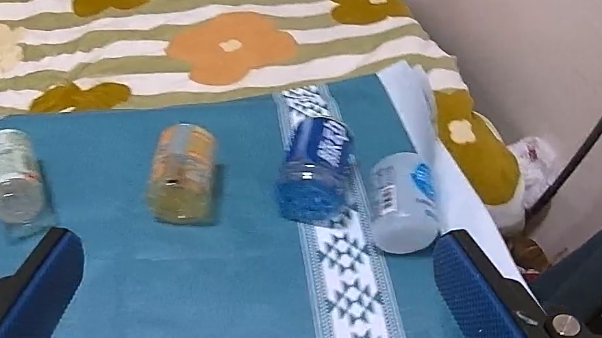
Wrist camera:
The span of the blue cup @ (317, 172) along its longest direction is 11 centimeters.
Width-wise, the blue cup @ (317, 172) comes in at 6 centimeters.
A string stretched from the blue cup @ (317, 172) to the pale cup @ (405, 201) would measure 8 centimeters.
